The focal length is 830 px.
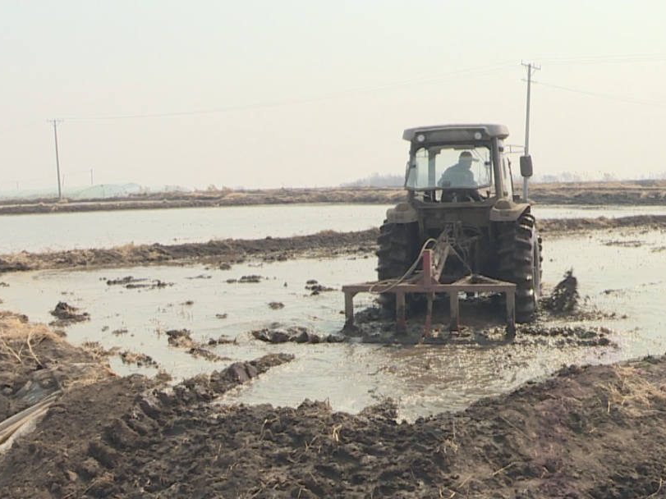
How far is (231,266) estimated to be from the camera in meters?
20.2

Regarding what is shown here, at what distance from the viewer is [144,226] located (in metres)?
35.3

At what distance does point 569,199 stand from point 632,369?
48.8 m

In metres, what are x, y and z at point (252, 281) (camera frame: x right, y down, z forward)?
(-1.62, 0.64, 16.74)

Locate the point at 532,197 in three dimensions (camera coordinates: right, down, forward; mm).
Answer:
(14077, -3680, 57863)

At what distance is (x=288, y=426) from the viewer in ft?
19.6

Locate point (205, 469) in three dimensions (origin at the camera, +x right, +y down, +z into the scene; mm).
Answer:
(-821, 1426, 5391)

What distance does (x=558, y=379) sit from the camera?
23.2 ft

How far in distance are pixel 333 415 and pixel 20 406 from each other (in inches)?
113

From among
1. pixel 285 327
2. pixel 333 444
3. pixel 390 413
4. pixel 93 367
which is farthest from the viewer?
pixel 285 327

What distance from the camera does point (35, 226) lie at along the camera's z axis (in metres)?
37.5

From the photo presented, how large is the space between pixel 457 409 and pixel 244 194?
73.0 m

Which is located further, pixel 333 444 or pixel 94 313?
pixel 94 313

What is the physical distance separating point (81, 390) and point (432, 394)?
311 centimetres

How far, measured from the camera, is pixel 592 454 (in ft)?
17.5

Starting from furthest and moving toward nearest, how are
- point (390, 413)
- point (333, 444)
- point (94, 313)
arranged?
1. point (94, 313)
2. point (390, 413)
3. point (333, 444)

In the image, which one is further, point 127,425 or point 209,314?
point 209,314

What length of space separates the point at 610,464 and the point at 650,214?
1316 inches

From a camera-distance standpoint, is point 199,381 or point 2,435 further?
point 199,381

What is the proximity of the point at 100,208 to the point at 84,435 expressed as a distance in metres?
49.5

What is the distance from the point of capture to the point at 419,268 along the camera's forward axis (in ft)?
38.1

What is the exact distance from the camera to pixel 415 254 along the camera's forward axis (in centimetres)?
1204

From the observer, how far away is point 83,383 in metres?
7.33
